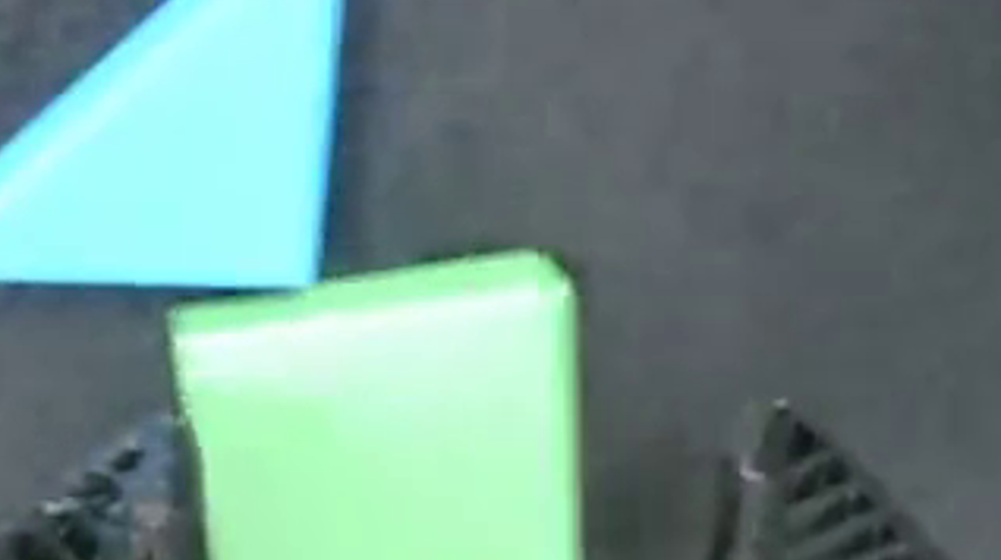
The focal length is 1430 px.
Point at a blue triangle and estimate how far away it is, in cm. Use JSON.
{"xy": [165, 140], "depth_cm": 11.9}
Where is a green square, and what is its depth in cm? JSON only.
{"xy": [376, 457], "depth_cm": 13.4}
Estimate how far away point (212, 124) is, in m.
0.119
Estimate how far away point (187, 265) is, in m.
0.123
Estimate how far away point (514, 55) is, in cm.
12.9
